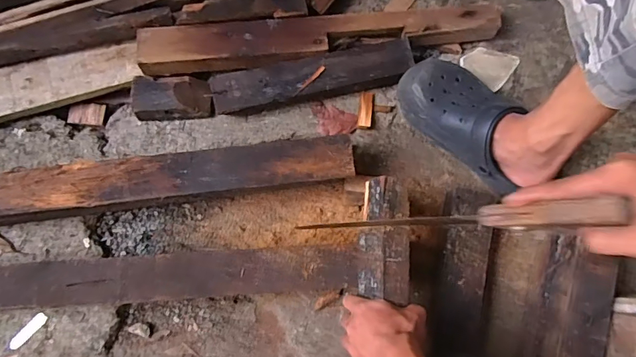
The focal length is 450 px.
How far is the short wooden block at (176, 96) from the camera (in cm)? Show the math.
Edges: (131, 98), (212, 98)
Real size ~ 12.5 cm
Size in pixels = 212 - 131 = 81 px
Distance from the camera = focal length * real size / size in pixels = 450 * 12.5 / 81 = 69.4 cm
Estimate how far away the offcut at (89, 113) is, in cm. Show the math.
Edges: (68, 111), (105, 115)
Real size ~ 6.0 cm
Size in pixels = sqrt((105 - 68)**2 + (115 - 111)**2) = 37 px
Distance from the camera = focal length * real size / size in pixels = 450 * 6.0 / 37 = 73.0 cm
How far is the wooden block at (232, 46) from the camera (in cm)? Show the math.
Edges: (136, 55), (328, 40)
Real size ~ 29.8 cm
Size in pixels = sqrt((328 - 136)**2 + (55 - 40)**2) = 193 px
Distance from the camera = focal length * real size / size in pixels = 450 * 29.8 / 193 = 69.5 cm
